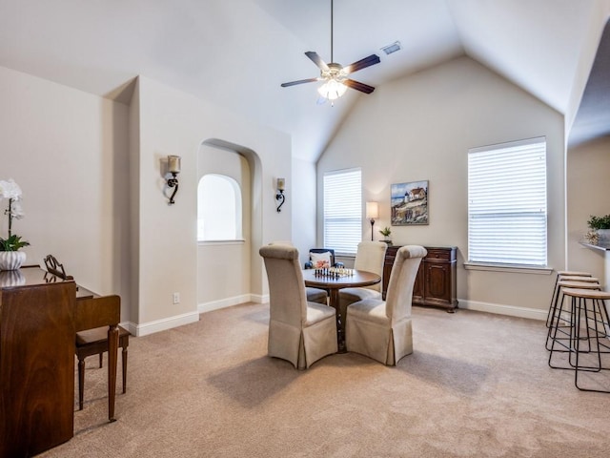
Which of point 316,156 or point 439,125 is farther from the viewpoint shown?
point 316,156

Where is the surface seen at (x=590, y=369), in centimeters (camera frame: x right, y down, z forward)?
(245, 121, 268)

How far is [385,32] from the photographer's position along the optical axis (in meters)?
4.20

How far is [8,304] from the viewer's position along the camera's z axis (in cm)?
160

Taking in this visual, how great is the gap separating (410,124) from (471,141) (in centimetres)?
106

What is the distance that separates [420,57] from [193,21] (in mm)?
3375

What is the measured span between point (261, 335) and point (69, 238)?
2.34 meters

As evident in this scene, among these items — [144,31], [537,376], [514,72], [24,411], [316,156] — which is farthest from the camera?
[316,156]

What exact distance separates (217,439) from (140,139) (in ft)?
10.5

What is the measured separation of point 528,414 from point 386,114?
15.9 ft

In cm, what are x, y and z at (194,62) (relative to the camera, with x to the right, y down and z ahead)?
(-133, -202, 377)

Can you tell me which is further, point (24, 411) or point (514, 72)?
point (514, 72)

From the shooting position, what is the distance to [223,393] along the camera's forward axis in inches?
91.6

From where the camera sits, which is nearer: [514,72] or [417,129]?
[514,72]

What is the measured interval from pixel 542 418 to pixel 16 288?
3201mm

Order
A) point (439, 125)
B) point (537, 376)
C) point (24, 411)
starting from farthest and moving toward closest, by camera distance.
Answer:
point (439, 125) → point (537, 376) → point (24, 411)

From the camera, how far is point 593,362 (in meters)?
2.86

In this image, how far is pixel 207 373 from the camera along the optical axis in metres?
2.66

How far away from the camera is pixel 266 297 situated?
5172mm

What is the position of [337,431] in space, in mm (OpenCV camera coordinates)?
(199, 1225, 1883)

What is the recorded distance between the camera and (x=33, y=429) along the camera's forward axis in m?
1.68

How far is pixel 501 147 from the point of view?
448 centimetres

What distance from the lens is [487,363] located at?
2.86 meters
